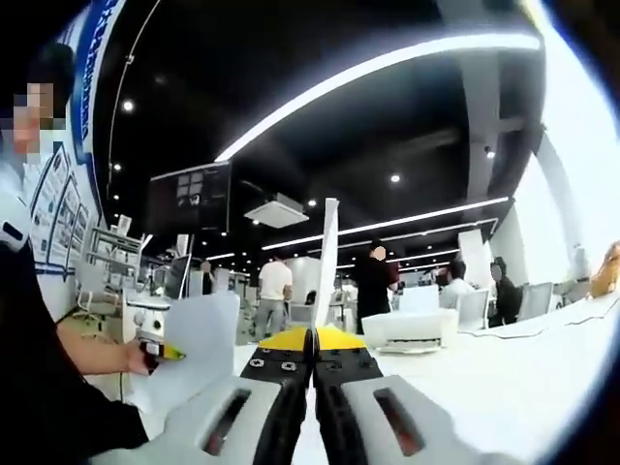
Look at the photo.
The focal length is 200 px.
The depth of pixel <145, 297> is 29.2 in.
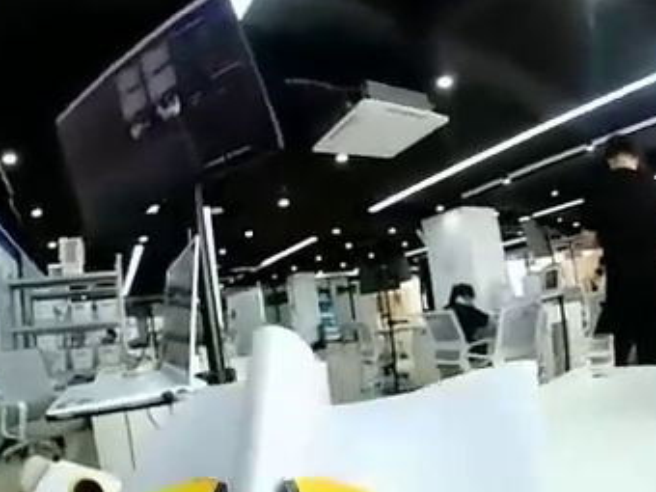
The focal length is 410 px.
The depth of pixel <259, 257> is 208.6 in.
